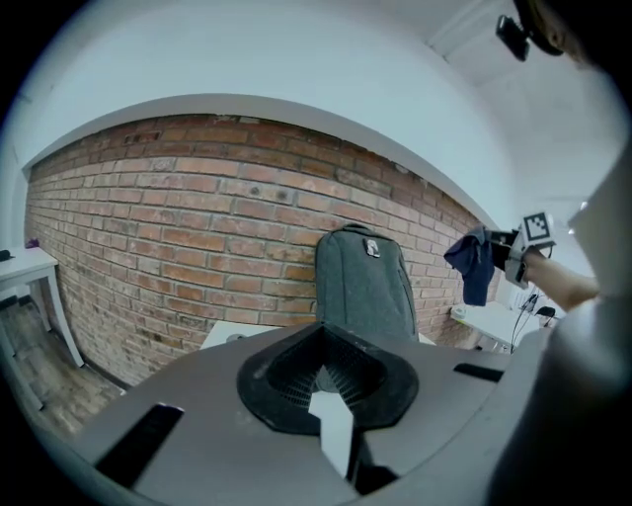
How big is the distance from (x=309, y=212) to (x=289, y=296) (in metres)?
0.285

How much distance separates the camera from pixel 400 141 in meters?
0.361

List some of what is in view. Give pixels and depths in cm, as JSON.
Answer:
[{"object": "backpack", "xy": [363, 283], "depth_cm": 32.2}]

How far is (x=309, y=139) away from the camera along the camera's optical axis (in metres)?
0.433

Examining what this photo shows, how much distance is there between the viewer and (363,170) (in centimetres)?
49.3

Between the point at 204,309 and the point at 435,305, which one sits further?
the point at 435,305

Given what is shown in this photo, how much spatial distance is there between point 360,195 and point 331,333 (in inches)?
19.82

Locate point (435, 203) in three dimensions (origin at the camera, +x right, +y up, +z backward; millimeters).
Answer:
(589, 238, -605)

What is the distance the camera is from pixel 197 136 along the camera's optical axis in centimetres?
33.9

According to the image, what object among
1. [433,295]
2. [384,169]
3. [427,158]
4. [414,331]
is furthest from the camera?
[433,295]

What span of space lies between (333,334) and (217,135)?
611mm

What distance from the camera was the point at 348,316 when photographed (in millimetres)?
270

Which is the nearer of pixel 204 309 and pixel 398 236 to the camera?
pixel 204 309

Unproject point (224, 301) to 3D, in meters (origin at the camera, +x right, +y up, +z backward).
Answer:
(-0.304, -0.168, -0.426)

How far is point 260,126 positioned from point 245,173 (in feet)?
0.572

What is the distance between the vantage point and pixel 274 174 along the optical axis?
1.389 feet

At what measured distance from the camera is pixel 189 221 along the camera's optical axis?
0.373 metres

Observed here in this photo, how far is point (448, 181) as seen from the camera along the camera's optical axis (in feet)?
1.507
